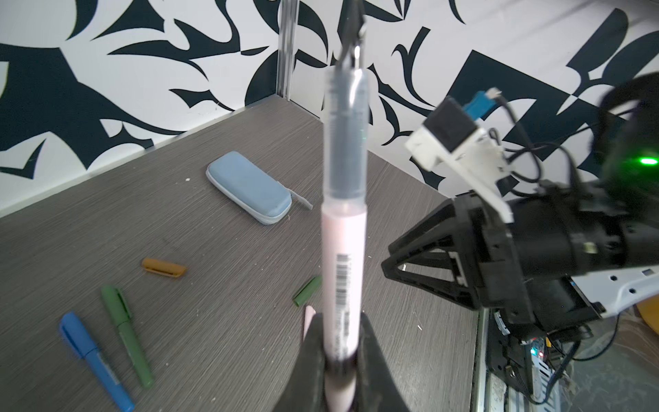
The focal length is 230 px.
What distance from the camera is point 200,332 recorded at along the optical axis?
0.308 m

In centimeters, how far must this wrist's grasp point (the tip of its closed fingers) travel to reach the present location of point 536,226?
15.7

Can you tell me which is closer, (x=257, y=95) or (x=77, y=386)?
(x=77, y=386)

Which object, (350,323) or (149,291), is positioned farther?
(149,291)

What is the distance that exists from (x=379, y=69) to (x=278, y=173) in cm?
37.1

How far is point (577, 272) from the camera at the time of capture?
15.4 cm

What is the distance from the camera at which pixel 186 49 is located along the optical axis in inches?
18.84

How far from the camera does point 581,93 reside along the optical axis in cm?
44.8

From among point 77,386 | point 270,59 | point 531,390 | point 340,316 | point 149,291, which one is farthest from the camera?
point 270,59

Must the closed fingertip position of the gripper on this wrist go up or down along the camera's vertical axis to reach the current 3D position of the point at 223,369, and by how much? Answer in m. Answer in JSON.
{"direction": "down", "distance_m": 0.155}

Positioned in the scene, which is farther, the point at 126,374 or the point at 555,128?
the point at 555,128

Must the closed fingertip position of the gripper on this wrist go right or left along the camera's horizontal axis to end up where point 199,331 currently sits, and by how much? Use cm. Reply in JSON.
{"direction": "left", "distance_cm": 18.6}

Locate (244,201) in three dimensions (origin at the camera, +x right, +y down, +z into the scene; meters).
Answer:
(-0.170, 0.007, 0.420)

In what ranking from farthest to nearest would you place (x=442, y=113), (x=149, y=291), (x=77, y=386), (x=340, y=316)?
(x=149, y=291), (x=77, y=386), (x=442, y=113), (x=340, y=316)

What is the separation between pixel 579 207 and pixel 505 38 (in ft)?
1.538

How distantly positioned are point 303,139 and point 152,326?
1.549 ft

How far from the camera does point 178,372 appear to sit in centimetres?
28.0

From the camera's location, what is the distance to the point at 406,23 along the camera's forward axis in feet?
1.731

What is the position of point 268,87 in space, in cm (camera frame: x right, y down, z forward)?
(-22.2, -32.8, 73.4)

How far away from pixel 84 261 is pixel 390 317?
0.464 metres

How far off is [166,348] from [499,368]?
49.1 centimetres

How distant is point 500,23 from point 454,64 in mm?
98

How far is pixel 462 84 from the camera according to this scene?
0.535 metres

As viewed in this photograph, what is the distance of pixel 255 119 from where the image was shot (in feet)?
2.075

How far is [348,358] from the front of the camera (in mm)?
64

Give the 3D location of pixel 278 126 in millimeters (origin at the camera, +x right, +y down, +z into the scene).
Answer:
(-163, -184, 638)

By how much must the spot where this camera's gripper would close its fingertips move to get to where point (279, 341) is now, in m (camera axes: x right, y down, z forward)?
(-0.082, 0.140, 0.230)
